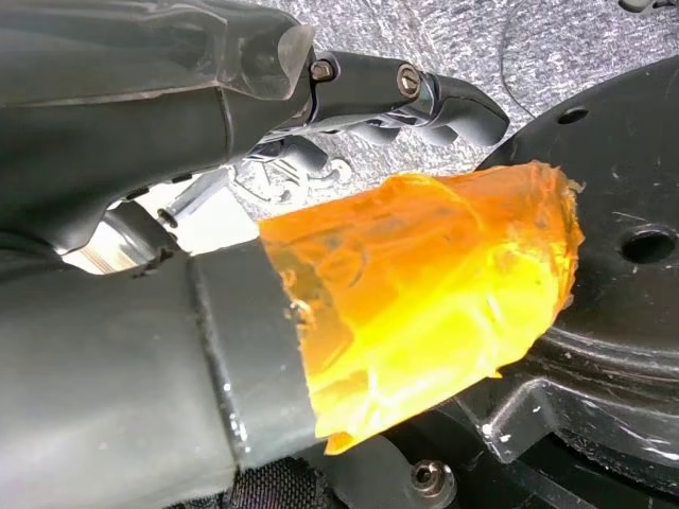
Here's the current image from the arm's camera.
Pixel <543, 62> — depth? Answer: I'd say 61.9 centimetres.
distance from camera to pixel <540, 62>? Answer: About 62.1 centimetres from the camera.
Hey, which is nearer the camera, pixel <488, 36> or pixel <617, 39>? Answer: That would be pixel <617, 39>.
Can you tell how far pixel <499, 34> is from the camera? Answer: I'd estimate 63.1 centimetres.
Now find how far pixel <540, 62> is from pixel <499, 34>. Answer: About 7.0 centimetres.
